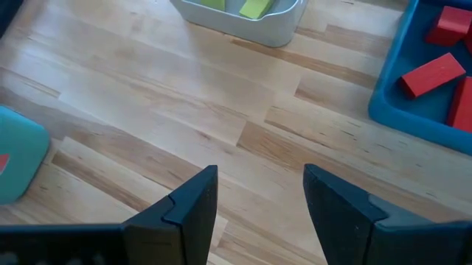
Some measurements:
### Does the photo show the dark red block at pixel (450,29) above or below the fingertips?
above

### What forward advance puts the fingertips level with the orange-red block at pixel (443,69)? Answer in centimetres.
19 cm

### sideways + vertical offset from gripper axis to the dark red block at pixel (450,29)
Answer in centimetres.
right 23 cm and up 7 cm

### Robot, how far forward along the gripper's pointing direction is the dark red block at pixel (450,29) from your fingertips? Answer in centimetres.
20 cm

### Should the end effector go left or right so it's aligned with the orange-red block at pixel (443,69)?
right

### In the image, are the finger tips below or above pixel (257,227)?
above

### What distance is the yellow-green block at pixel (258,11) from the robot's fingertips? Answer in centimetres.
29 cm

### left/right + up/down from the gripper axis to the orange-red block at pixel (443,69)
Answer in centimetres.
right 22 cm and up 3 cm

